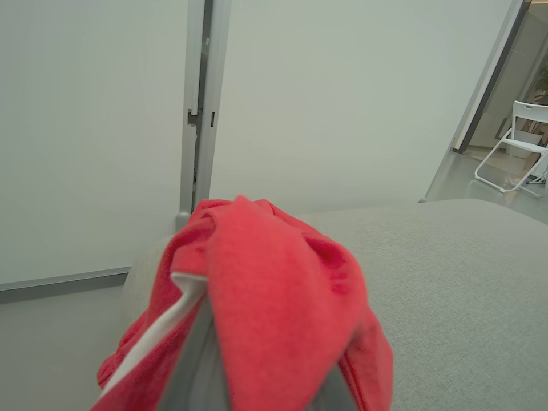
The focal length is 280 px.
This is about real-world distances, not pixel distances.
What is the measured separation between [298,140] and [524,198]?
106.77 inches

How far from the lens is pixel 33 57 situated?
17.55 inches

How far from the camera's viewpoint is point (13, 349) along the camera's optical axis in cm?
52.6

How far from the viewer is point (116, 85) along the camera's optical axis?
1.753 feet

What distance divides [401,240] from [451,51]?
73.9cm

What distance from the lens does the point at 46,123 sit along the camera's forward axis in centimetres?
50.1

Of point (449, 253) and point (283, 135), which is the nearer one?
point (449, 253)

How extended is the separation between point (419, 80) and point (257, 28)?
57.7 centimetres

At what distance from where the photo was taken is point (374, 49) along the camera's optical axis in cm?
77.8

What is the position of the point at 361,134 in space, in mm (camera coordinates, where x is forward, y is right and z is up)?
(908, 273, 223)

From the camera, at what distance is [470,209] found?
81.4 cm

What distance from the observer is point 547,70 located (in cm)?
362.4

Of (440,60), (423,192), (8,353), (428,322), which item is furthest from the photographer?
(423,192)

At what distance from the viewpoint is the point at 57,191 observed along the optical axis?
566 millimetres

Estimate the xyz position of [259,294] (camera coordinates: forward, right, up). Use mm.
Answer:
(67, -3, -21)

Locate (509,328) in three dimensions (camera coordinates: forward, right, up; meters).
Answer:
(0.380, 0.304, -0.159)

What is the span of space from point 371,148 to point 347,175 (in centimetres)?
11.7

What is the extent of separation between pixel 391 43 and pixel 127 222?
0.861 m

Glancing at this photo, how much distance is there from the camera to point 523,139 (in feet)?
9.115

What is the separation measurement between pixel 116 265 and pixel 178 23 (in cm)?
61.0

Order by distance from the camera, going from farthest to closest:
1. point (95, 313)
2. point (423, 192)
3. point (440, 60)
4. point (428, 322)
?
1. point (423, 192)
2. point (440, 60)
3. point (95, 313)
4. point (428, 322)

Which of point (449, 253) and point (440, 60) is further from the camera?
point (440, 60)

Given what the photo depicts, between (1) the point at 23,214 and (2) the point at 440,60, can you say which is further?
(2) the point at 440,60
